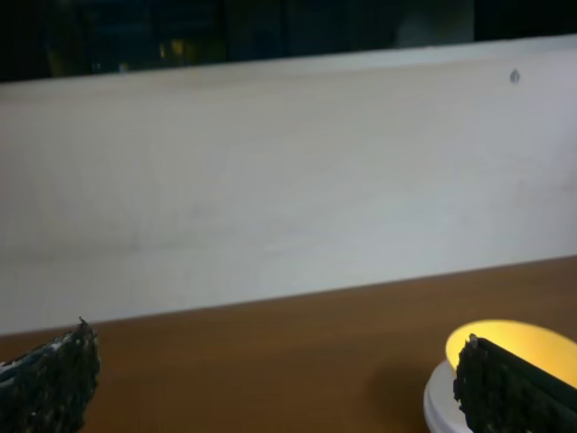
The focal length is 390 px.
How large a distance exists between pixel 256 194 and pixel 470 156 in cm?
36.3

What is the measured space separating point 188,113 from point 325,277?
34.7 cm

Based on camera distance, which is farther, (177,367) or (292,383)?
(177,367)

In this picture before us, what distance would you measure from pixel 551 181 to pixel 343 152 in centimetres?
38.6

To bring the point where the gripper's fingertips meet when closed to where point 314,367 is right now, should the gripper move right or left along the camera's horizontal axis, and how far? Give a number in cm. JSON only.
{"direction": "right", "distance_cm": 3.4}

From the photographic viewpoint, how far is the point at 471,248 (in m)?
0.703

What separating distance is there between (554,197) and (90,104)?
78.4cm

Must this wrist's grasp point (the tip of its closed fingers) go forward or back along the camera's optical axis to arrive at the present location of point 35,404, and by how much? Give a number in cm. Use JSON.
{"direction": "back", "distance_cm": 2.3}

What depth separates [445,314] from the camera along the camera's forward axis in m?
0.564

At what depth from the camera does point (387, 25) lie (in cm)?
59.1

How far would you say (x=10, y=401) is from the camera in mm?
65

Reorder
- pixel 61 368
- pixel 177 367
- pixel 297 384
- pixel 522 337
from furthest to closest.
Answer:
1. pixel 177 367
2. pixel 297 384
3. pixel 522 337
4. pixel 61 368

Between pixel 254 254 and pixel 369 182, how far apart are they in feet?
0.732

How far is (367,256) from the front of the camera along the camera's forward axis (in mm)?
676

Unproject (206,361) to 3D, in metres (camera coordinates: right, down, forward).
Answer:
(-0.106, 0.187, 0.501)

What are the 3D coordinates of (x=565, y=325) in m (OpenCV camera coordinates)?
(0.366, 0.144, 0.514)

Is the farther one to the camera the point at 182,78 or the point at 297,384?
the point at 182,78

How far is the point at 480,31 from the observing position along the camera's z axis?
1.961 feet

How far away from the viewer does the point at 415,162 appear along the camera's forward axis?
0.642 metres

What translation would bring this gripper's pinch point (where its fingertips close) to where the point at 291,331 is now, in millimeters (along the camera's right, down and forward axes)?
(6, 129, 458)

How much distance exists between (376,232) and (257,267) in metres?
0.210

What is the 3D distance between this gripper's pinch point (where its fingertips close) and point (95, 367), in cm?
4.6

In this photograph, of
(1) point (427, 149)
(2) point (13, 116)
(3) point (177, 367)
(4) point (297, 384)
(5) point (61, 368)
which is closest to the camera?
(5) point (61, 368)

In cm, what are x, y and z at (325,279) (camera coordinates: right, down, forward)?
(6.3, 10.9, 67.7)

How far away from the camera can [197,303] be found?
65.4 cm

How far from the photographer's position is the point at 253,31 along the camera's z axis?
57.0 centimetres

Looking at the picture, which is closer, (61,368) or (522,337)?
(61,368)
